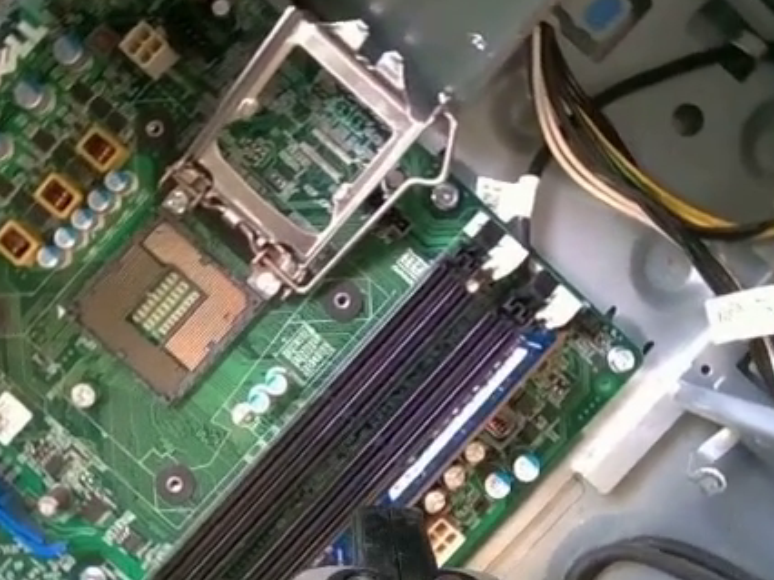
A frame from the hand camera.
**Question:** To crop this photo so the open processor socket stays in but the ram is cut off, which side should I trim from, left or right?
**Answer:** right

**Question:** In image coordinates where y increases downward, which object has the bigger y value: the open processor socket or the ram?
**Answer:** the ram

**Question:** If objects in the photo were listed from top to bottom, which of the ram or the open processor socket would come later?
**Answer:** the ram

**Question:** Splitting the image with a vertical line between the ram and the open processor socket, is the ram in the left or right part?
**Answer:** right

